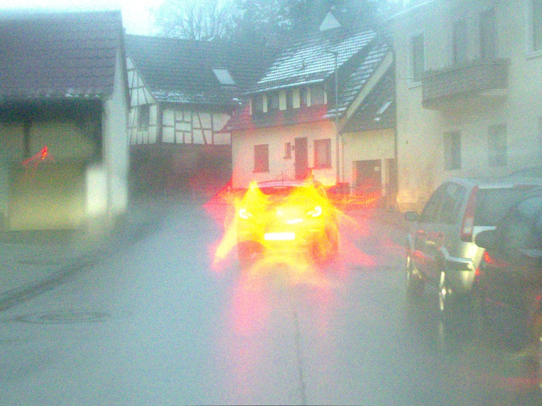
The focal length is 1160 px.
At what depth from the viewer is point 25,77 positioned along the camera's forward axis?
28.6 metres

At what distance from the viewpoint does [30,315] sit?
13377mm

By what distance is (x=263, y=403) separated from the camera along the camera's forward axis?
26.5ft

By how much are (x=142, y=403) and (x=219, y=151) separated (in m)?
55.7

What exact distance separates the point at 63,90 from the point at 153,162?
34778 millimetres

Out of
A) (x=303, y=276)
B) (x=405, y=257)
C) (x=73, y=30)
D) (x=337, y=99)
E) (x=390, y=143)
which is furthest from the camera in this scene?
(x=337, y=99)

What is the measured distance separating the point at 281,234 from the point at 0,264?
4.69 meters

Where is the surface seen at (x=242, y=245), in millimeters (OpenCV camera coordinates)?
(-485, 714, 19831)

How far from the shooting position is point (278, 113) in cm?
5965

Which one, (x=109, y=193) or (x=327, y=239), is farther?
(x=109, y=193)

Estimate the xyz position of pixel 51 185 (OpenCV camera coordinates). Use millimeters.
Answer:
(-6138, -482, 32483)

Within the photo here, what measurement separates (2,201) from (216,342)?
20946 millimetres

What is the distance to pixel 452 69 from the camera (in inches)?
1372

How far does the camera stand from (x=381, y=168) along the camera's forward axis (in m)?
51.7

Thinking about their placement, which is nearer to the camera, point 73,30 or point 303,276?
point 303,276

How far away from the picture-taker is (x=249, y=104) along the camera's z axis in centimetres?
6443

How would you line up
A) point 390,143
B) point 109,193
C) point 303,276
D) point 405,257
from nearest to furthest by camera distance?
point 405,257
point 303,276
point 109,193
point 390,143

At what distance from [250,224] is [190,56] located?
46623 millimetres

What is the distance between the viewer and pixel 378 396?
8.15 metres

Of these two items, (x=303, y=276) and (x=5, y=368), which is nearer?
(x=5, y=368)

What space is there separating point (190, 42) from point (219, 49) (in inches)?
75.0

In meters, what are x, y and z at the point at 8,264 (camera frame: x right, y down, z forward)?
(-4.33, 1.01, 19.16)

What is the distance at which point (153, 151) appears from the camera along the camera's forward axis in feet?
207
